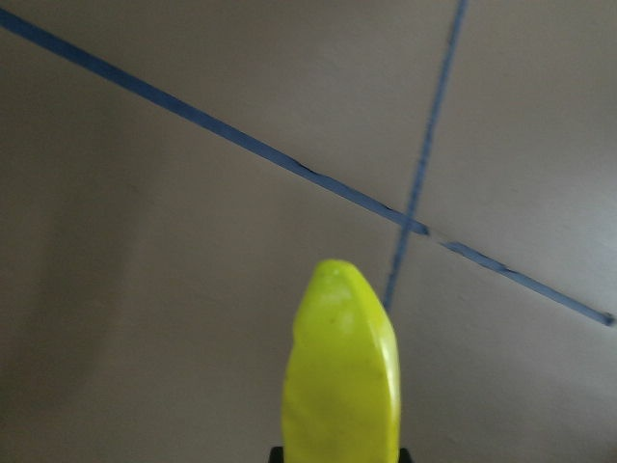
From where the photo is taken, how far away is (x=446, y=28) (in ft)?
1.386

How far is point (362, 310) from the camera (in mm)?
149

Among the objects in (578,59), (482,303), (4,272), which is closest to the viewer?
(4,272)

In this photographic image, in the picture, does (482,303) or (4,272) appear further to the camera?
(482,303)

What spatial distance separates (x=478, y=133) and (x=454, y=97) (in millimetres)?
44

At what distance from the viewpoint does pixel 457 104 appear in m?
0.428

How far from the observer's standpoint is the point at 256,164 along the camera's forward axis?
0.334 meters

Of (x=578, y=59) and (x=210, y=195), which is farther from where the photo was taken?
(x=578, y=59)

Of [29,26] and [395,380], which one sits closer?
[395,380]

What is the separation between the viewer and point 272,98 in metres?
0.340

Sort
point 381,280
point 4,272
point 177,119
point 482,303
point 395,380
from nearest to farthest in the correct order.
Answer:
point 395,380 < point 4,272 < point 177,119 < point 381,280 < point 482,303

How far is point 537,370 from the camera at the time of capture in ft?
1.557

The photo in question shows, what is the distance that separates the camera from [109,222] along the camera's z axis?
0.947ft

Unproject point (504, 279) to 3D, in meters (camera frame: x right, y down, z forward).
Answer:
(0.198, 0.046, 0.454)

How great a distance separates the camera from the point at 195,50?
31.5 cm

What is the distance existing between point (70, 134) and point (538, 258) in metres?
0.450

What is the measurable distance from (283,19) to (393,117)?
12.2cm

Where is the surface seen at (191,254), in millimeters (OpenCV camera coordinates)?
(-82, 14, 312)

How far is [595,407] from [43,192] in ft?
1.964

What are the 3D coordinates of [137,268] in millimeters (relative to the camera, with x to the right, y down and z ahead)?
(-113, 23, 296)

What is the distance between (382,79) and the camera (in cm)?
38.8

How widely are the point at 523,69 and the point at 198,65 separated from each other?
0.345 meters

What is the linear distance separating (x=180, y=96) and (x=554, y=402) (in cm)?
48.5
